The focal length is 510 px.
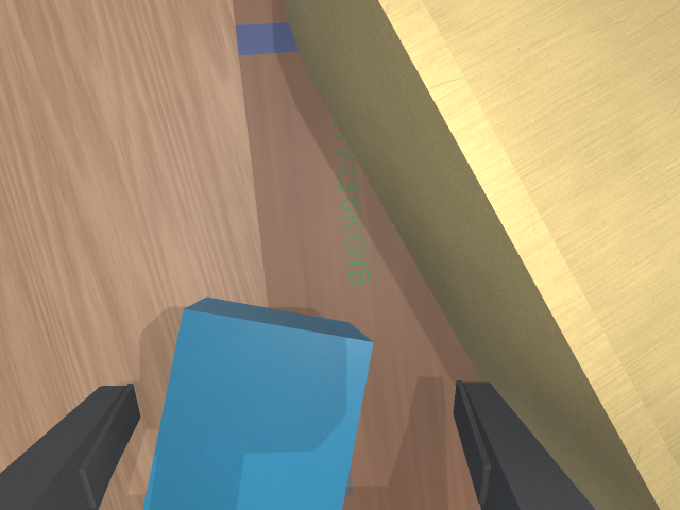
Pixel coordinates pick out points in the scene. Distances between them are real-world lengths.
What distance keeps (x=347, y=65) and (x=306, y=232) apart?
4.3 cm

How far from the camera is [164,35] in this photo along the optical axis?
122 mm

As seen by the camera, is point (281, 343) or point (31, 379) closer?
point (281, 343)

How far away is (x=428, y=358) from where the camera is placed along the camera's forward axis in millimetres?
129

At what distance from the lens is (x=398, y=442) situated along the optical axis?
0.418 ft

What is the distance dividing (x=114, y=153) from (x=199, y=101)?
2.4 centimetres

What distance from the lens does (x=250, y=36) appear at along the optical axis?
0.124 m

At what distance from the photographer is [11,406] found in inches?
4.61

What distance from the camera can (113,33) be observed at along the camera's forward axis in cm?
12.1

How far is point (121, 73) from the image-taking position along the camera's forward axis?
0.121 metres

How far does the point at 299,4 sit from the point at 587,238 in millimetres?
90

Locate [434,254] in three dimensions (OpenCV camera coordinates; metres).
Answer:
(0.020, 0.000, 0.110)

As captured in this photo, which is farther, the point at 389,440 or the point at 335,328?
the point at 389,440

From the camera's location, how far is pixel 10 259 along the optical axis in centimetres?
11.7

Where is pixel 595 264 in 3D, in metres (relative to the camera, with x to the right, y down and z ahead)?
(0.066, 0.002, 0.132)

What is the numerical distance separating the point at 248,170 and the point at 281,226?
0.016m

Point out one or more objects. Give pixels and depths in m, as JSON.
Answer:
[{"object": "block", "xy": [258, 410], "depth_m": 0.092}]
